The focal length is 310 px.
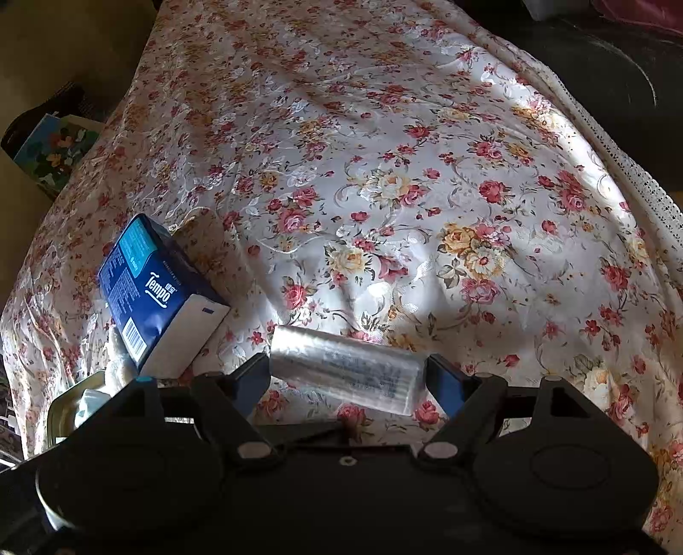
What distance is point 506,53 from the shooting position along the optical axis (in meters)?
0.367

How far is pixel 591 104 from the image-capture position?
0.316 metres

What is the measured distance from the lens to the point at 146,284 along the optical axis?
0.244m

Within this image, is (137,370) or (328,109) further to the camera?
(328,109)

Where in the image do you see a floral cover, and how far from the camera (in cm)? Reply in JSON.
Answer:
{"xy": [384, 170], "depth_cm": 28.4}

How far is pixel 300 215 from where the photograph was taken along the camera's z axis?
0.295 m

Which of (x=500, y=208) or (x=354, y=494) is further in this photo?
(x=500, y=208)

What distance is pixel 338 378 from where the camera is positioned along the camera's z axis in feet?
0.402

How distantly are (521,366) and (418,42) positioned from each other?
49.5cm

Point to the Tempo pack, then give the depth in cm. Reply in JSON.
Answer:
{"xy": [157, 294], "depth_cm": 23.7}

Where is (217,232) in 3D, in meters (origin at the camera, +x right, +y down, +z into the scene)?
(-0.143, -0.052, 0.319)

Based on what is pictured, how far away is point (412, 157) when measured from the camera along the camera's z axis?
28.1 cm

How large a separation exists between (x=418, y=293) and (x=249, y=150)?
0.968 ft

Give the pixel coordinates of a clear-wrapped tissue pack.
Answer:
(345,366)

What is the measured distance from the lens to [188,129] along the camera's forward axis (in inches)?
16.64

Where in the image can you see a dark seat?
(598, 86)

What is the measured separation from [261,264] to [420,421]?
0.190 m

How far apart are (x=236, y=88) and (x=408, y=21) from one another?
0.325 m

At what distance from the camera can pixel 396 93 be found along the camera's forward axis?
34.4 centimetres

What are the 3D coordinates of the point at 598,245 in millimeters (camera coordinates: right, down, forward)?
(190, -27, 189)

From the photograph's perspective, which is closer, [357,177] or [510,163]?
[510,163]
